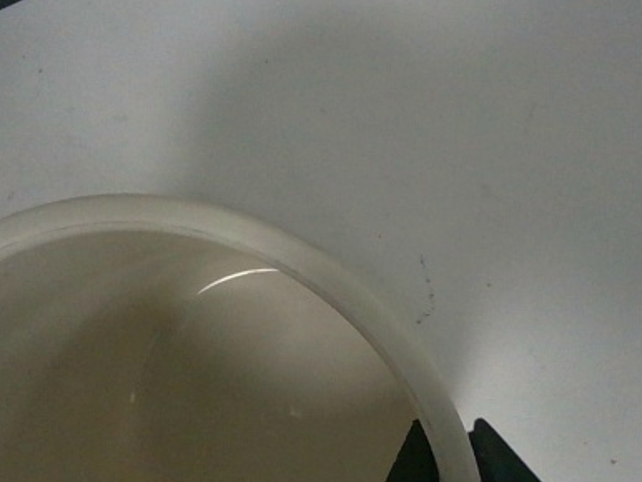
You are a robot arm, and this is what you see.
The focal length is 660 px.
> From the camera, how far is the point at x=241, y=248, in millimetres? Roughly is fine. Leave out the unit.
83
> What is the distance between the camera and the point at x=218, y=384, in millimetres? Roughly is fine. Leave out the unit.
166
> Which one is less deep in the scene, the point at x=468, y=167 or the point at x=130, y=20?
point at x=468, y=167
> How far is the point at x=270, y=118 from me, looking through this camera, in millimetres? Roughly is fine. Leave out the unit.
182
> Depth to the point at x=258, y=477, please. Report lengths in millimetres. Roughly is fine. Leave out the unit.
162
